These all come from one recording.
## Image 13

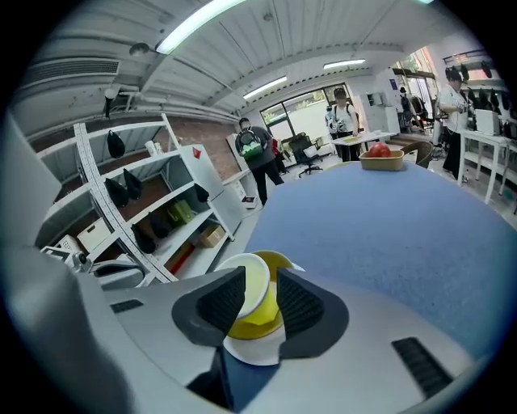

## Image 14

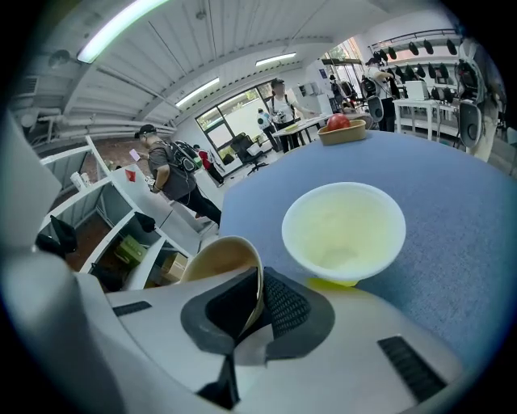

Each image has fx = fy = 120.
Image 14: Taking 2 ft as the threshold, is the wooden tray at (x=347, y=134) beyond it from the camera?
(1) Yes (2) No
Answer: 2
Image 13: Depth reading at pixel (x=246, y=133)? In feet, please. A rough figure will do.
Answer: 5 ft
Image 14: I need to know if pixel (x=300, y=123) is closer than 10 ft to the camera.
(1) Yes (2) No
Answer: 1
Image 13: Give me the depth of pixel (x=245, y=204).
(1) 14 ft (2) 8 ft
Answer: 2
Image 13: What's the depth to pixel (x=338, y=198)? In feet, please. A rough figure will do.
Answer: 1 ft
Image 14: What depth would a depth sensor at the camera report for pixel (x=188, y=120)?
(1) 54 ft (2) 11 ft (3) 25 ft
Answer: 2
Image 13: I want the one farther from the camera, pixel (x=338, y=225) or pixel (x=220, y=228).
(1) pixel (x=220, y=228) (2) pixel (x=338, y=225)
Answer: 1
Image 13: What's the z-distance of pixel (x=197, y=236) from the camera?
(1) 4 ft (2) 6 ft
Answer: 2
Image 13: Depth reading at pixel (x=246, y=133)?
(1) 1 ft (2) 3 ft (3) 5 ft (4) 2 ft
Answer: 3
